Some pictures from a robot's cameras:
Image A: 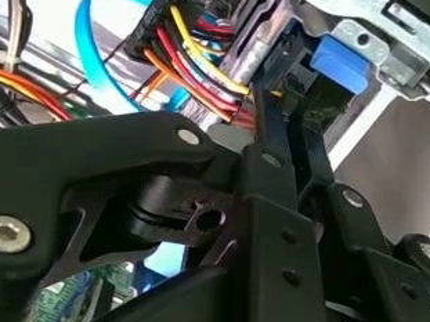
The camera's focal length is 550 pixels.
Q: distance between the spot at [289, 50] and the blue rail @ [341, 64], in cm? Roughly 1.9 cm
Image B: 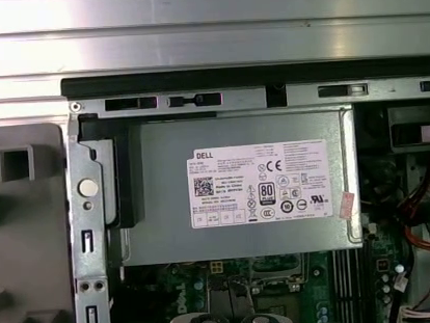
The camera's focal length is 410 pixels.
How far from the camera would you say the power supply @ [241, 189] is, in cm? Roughly 22.5 cm
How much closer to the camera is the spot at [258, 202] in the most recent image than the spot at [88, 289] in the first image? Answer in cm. 13.5 cm
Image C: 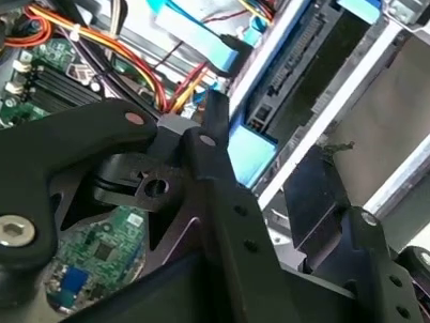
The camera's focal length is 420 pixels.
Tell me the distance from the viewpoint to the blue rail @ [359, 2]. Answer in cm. Roughly 15.9 cm
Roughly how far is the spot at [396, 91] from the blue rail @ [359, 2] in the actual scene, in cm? Roughly 13.2 cm
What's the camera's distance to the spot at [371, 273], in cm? Roughly 9.5 cm
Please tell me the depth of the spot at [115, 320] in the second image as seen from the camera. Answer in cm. Roughly 22.0 cm
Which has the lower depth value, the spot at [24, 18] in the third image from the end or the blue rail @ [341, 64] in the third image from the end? The blue rail @ [341, 64] in the third image from the end
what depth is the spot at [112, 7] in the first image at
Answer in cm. Roughly 30.8 cm
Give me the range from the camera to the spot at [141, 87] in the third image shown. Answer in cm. Roughly 31.0 cm
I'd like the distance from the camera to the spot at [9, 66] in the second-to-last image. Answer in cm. Roughly 36.8 cm
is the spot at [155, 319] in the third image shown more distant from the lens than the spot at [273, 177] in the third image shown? No
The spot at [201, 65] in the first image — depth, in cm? Roughly 16.1 cm
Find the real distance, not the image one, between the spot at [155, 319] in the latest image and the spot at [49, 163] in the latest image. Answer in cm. Roughly 3.7 cm
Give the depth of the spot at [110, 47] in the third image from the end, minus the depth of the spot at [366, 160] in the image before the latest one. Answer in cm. -6.1 cm
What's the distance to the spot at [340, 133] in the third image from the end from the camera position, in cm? Roughly 17.2 cm
